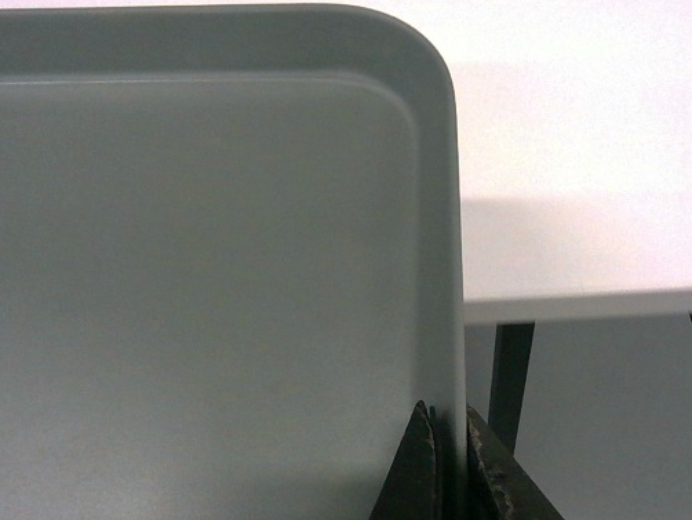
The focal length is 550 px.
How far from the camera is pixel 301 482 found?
10.2 centimetres

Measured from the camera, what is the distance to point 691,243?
0.229 m

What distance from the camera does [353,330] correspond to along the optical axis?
0.118 m

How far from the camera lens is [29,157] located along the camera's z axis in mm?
154

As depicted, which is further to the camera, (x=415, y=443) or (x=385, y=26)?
(x=385, y=26)

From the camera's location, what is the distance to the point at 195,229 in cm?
13.6

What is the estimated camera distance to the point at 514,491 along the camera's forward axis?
7.3 centimetres

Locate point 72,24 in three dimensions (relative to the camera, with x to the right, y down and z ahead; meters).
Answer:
(-0.074, -0.064, 0.159)

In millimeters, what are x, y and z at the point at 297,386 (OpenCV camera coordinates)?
(-10, 26, 112)

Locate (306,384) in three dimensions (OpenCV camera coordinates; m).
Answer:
(-0.008, 0.026, 0.113)

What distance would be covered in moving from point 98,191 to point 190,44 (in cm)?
4.8

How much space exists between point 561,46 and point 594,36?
20 millimetres

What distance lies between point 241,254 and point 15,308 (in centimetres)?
5.1

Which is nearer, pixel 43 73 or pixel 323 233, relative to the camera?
pixel 323 233

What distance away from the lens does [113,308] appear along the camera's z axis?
0.125 m

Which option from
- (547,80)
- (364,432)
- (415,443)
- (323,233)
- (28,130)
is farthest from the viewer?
(547,80)

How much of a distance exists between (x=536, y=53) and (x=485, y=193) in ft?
0.342

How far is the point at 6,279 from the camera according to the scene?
0.433 feet

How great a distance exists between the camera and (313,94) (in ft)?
0.514

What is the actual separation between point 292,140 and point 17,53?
85 millimetres

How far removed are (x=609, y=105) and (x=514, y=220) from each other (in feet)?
0.284

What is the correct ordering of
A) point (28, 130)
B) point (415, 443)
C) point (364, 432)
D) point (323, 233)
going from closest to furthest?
point (415, 443) < point (364, 432) < point (323, 233) < point (28, 130)

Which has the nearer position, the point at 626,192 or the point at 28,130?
the point at 28,130
